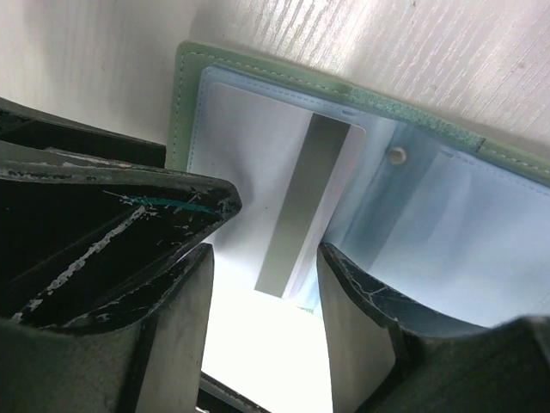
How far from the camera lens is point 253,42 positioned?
0.123m

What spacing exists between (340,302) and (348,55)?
7.5cm

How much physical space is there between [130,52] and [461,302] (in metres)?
0.155

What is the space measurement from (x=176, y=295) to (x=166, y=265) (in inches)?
1.14

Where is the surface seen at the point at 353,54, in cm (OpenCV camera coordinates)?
(2.4, -4.7, 11.6)

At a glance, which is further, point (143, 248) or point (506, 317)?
point (506, 317)

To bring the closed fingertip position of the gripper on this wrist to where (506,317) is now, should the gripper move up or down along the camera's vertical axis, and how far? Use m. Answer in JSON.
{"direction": "down", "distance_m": 0.023}

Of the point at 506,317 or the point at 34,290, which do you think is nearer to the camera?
the point at 34,290

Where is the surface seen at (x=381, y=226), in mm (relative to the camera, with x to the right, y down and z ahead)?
(39, 7, 137)

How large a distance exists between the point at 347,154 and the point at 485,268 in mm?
62

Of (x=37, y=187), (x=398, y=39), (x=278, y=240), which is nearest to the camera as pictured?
(x=37, y=187)

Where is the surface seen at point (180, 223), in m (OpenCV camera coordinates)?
(-0.029, 0.005, 0.113)

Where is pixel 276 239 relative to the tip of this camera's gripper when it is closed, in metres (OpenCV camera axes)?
(0.005, -0.004, 0.002)

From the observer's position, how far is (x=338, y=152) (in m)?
0.127

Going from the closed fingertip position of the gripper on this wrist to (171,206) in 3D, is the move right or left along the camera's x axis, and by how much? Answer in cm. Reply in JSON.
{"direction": "left", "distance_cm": 2.7}

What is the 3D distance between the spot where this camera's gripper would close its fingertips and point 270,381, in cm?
11.0

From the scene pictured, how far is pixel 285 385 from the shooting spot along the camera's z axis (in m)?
0.215

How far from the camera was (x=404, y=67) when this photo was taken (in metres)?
0.113

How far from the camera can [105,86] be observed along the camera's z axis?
150mm

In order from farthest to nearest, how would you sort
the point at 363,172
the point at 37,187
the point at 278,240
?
the point at 278,240, the point at 363,172, the point at 37,187

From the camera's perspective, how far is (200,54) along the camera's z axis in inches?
4.92

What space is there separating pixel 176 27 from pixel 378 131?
78 mm

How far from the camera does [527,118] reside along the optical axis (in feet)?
0.359

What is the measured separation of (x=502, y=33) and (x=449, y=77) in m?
0.016

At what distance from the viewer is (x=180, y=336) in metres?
0.090

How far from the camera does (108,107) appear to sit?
0.155 meters

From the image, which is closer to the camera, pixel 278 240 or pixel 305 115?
pixel 305 115
